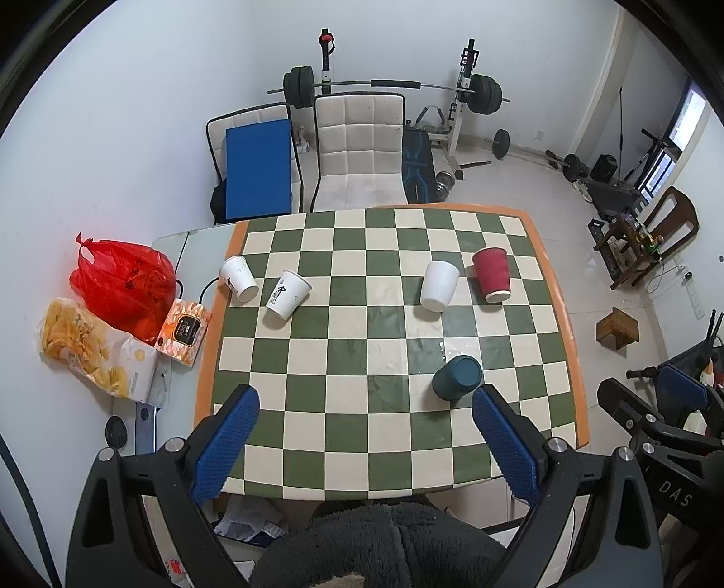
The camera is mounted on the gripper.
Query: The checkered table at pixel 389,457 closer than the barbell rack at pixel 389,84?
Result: Yes.
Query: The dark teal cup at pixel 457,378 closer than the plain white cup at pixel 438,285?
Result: Yes.
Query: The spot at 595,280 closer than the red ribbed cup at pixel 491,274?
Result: No.
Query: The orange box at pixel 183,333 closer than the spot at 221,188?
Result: Yes.
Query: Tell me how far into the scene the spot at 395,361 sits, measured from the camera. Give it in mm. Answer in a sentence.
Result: The range from the camera to the spot at 395,361 is 542 mm.
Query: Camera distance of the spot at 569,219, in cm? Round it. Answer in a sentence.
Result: Seen from the camera, the spot at 569,219 lies at a depth of 178 cm.
